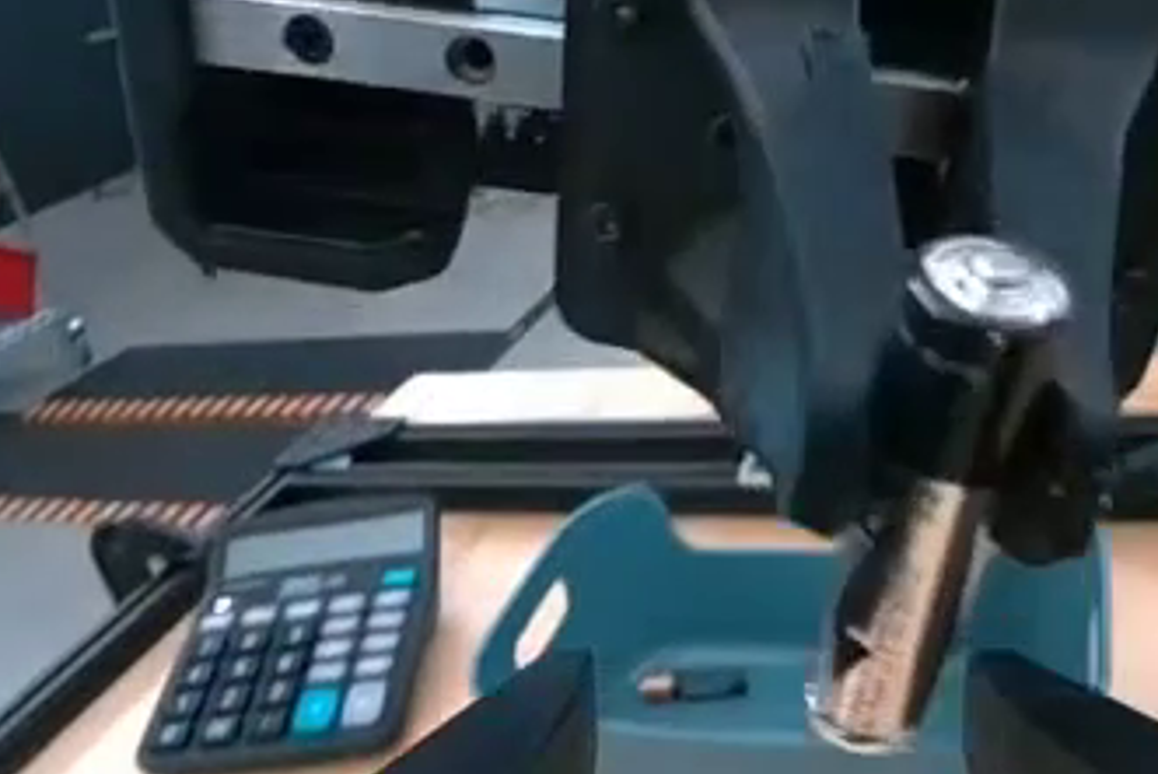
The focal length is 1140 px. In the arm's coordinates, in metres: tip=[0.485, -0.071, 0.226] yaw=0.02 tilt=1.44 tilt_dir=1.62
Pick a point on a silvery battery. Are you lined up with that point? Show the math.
Silvery battery: at (911, 523)
Spot straight below the gripper: (806, 695)
Gap right in the picture ≈ 0.010 m
Gap up in the picture ≈ -0.012 m (measured in the arm's xy plane; from this camera angle, the point appears above the landing spot)
Picture right, in the arm's axes = (cos(yaw), sin(yaw)) = (cos(0.02), sin(0.02)) = (1.000, 0.020)
Picture up, in the arm's axes = (-sin(yaw), cos(yaw)) = (-0.020, 1.000)
Move = gap right · picture right + gap up · picture up = 0.010 · (1.000, 0.020) + (-0.012) · (-0.020, 1.000) = (0.010, -0.012) m
Goal = tip + move = (0.485, -0.071) + (0.010, -0.012) = (0.495, -0.083) m
Distance to move = √(0.010² + (-0.012)²) = 0.016 m
Lined up (within 0.02 m)? 0.016 < 0.02, so yes
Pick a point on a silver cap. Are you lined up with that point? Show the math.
Silver cap: at (946, 411)
Spot straight below the gripper: (806, 695)
Gap right in the picture ≈ 0.013 m
Gap up in the picture ≈ -0.013 m (measured in the arm's xy plane; from this camera angle, the point appears above the landing spot)
Picture right, in the arm's axes = (cos(yaw), sin(yaw)) = (cos(0.02), sin(0.02)) = (1.000, 0.020)
Picture up, in the arm's axes = (-sin(yaw), cos(yaw)) = (-0.020, 1.000)
Move = gap right · picture right + gap up · picture up = 0.013 · (1.000, 0.020) + (-0.013) · (-0.020, 1.000) = (0.013, -0.013) m
Goal = tip + move = (0.485, -0.071) + (0.013, -0.013) = (0.498, -0.084) m
Distance to move = √(0.013² + (-0.013)²) = 0.018 m
Lined up (within 0.02 m)? 0.018 < 0.02, so yes
